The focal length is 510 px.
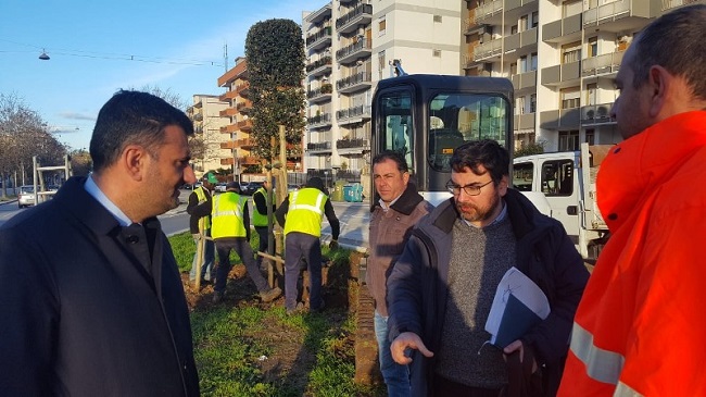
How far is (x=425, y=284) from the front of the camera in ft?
8.50

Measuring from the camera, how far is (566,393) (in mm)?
1065

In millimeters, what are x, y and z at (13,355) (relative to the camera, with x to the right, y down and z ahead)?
(-860, 396, 1281)

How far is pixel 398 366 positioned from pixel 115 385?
2354 mm

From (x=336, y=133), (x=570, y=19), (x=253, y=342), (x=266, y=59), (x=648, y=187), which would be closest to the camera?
(x=648, y=187)

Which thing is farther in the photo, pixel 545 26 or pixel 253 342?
pixel 545 26

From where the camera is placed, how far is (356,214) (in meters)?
21.1

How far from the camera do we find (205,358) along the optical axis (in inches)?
207

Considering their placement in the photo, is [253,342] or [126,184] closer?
[126,184]

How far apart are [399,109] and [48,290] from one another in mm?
6080

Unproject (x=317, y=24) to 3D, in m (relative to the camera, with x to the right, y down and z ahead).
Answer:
(-4.14, -20.36, 59.22)

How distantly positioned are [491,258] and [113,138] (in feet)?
5.79

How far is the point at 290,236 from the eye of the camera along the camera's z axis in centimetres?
699

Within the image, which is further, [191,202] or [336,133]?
[336,133]

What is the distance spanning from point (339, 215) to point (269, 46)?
24.0 feet

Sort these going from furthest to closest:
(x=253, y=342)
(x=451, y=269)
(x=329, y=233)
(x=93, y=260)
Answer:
(x=329, y=233) > (x=253, y=342) > (x=451, y=269) > (x=93, y=260)

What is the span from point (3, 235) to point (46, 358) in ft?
1.17

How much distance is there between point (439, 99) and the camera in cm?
685

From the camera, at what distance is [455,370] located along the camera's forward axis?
250cm

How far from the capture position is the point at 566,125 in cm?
3027

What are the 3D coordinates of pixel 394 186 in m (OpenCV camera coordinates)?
(0.31, -0.09, 3.81)

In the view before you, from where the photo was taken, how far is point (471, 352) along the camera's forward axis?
247 cm

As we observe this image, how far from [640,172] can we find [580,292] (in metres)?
1.57
